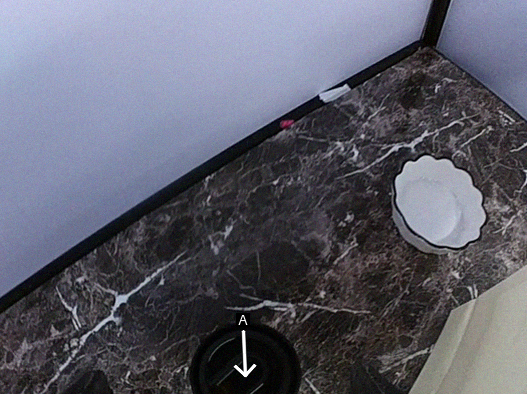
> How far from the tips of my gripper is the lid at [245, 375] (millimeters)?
approximately 167 mm
